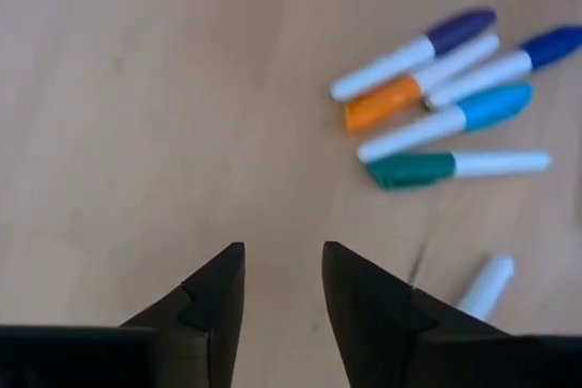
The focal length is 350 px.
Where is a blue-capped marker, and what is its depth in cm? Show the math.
Pixel: (488, 108)
Edge pixels: (358, 151), (531, 93)
Size in the image = √((531 − 358)² + (151 − 93)²) = 182 px
Actual size ≈ 8.9 cm
Depth = focal length × actual size ÷ size in the image = 350 × 8.9 ÷ 182 = 17.1 cm
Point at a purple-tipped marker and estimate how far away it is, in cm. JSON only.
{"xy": [461, 27], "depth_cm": 16.6}
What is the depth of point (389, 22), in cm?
17.6
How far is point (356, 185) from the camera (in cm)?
16.5
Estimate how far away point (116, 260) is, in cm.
15.5
